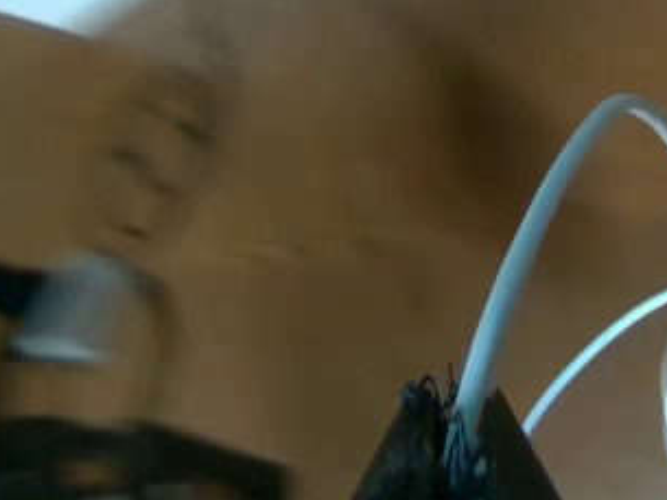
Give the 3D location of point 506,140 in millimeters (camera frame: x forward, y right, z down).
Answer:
(426, 107, -67)

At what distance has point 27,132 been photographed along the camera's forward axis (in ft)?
3.135

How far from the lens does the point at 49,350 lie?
0.290m

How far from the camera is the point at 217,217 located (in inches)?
26.78

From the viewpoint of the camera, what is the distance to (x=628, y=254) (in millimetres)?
360

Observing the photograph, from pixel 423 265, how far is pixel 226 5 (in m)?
0.374

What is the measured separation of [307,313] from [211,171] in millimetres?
203

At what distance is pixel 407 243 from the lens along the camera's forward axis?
487 millimetres

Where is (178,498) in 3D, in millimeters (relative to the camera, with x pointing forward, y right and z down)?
(270, -53, 88)

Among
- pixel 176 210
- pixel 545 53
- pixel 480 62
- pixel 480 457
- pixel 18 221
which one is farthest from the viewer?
pixel 18 221

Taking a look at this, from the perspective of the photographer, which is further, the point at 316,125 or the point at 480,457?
the point at 316,125

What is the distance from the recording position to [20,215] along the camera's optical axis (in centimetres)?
95.0

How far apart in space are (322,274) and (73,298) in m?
0.274

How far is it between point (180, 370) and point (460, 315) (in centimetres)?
35.2

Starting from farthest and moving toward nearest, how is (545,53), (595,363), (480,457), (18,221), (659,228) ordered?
1. (18,221)
2. (545,53)
3. (595,363)
4. (659,228)
5. (480,457)

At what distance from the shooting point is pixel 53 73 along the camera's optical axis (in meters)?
0.972

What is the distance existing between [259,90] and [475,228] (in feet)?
0.936

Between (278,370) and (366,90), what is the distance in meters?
0.234

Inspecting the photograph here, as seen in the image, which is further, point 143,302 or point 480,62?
point 143,302

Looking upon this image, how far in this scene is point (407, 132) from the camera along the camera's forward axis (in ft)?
1.620

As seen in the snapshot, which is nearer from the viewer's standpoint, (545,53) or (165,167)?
(545,53)

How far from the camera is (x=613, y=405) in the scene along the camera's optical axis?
0.363 metres

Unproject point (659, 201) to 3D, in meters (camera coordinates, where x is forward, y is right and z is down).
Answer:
(0.347, 0.169, -0.024)
